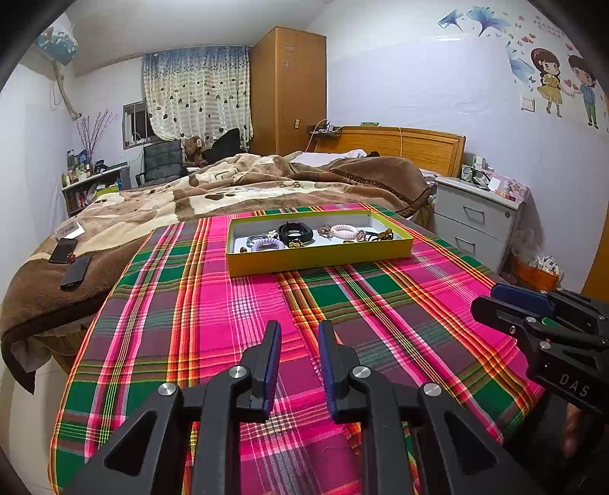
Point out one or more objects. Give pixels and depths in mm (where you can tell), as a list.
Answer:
- shallow yellow tray [319, 257]: 314 mm
- brown blanket [228, 190]
- black band [295, 231]
- pink coil bracelet [343, 230]
- lilac hair tie [266, 243]
- plaid cloth [236, 304]: 251 mm

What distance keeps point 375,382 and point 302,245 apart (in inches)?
12.13

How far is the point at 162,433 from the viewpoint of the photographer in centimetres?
4.4

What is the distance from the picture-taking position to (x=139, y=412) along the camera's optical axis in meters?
0.050

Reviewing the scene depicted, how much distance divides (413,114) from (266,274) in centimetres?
164.6

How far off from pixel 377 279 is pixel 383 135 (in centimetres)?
159.5

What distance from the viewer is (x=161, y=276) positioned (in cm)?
29.6

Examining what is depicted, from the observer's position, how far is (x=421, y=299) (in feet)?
0.845

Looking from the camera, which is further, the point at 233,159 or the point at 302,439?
the point at 233,159

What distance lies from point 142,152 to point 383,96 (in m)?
2.480

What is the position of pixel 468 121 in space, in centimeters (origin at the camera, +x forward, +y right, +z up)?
(93.4, 100.3, 87.2)

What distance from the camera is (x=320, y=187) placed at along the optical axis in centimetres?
109.2

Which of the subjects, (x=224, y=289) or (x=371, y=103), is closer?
(x=224, y=289)

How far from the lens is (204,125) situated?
215.8 centimetres

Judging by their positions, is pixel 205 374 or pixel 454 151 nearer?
pixel 205 374

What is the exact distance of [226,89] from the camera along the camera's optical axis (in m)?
2.050

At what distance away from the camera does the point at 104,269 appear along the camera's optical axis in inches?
16.60

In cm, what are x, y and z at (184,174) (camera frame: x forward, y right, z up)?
(204.0, -120.4, 94.2)
